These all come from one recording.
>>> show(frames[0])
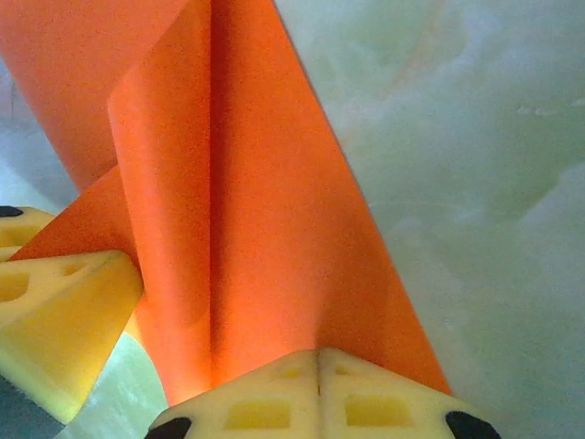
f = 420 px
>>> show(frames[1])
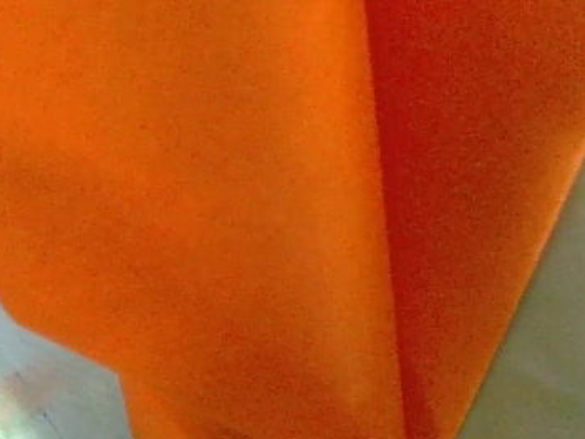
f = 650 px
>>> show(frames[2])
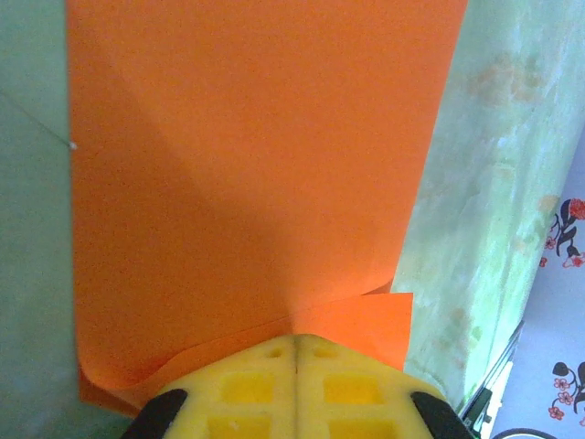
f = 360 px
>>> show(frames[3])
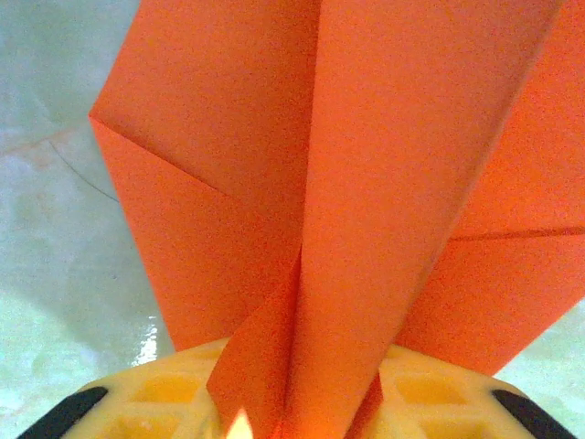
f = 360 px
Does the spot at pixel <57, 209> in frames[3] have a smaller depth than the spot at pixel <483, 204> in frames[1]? No
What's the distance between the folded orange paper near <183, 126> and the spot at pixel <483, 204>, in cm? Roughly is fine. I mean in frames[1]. About 4 centimetres
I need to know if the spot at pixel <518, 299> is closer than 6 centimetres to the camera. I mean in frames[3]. No
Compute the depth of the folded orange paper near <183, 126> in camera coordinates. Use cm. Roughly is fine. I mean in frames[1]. About 8 centimetres
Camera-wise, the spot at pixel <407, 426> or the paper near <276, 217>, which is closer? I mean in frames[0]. The spot at pixel <407, 426>
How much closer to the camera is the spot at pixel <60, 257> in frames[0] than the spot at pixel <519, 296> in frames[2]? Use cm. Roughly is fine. 34 centimetres
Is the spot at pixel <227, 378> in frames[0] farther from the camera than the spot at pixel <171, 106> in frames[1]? Yes
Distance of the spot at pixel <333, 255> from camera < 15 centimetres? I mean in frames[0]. Yes
